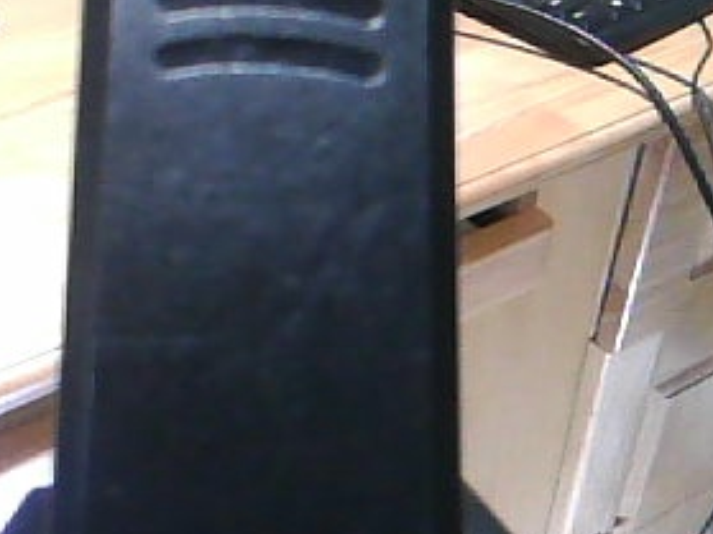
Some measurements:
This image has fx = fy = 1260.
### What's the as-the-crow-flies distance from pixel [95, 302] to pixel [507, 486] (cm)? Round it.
92cm.

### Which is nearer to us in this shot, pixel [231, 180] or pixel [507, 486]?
Pixel [231, 180].

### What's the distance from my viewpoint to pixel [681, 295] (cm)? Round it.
95cm.

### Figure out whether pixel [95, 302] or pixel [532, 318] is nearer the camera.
Pixel [95, 302].

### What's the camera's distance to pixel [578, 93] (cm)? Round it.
77cm.

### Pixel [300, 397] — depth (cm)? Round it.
10cm.

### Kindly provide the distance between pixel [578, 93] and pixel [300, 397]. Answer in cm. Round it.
70cm.

